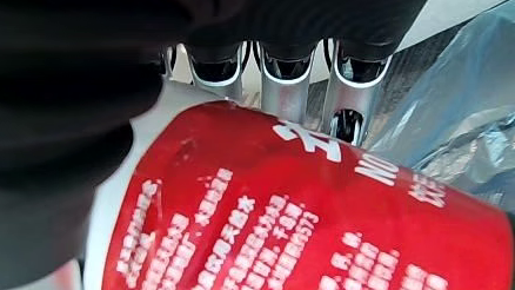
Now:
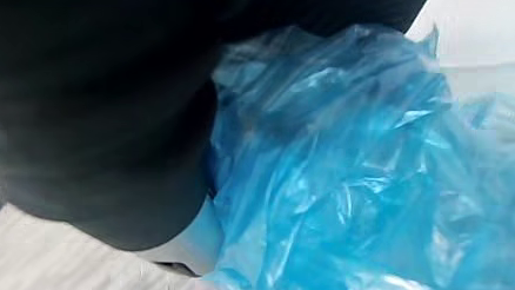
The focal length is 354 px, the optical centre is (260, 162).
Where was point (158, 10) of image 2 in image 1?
on the gripper
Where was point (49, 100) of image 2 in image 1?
on the gripper
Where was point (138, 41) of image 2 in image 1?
on the gripper
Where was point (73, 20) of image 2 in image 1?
on the gripper
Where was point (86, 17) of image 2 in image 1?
on the gripper
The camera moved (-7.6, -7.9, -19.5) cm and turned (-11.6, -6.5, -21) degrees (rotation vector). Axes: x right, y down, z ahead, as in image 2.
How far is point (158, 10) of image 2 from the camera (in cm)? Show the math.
Match in image 1: it moves with the camera, so can't triangulate
Depth by eye ≈ 5.3 cm
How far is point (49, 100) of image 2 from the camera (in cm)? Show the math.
Match in image 1: it moves with the camera, so can't triangulate
Depth by eye ≈ 5.4 cm
